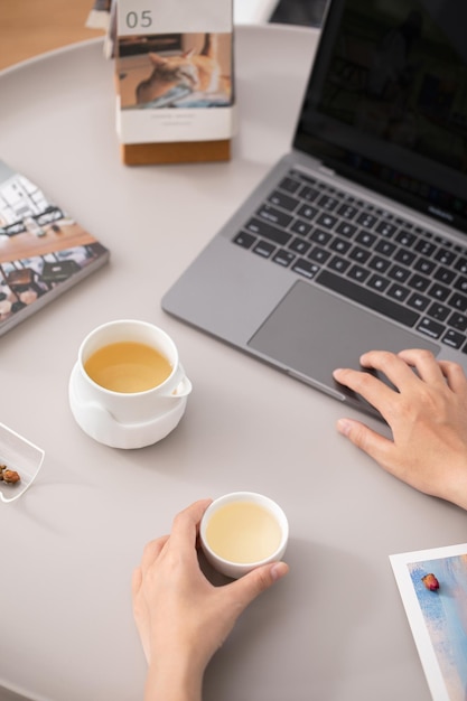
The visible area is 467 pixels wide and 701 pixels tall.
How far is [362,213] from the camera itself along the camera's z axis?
1104 millimetres

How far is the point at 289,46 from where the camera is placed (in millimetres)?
1336

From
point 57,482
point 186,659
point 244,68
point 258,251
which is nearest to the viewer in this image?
point 186,659

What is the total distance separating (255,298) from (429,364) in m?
0.22

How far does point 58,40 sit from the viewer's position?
1.37m

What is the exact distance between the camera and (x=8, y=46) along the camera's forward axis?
1350mm

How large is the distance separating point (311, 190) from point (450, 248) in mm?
196

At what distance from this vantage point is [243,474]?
0.90 metres

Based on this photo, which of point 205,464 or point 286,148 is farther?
point 286,148

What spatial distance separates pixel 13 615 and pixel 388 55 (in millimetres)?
768

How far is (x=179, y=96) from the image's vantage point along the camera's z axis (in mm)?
1104

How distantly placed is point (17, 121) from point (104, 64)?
6.8 inches

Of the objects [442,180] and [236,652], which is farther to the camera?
[442,180]

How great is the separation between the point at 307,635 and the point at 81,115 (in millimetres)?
792

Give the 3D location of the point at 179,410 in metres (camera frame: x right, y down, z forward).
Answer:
(-0.06, 0.06, 0.90)

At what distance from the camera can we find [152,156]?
116 cm

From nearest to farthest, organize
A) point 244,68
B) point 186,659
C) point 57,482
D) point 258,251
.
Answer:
point 186,659
point 57,482
point 258,251
point 244,68

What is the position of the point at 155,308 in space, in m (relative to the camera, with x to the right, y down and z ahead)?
(-0.10, -0.05, 1.02)

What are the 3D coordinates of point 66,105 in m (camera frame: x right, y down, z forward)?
(-0.24, -0.36, 1.23)

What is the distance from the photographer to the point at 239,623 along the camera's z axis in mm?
805

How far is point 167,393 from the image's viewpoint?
2.80 ft

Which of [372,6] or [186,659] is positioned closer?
[186,659]

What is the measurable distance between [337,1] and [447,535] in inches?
25.4
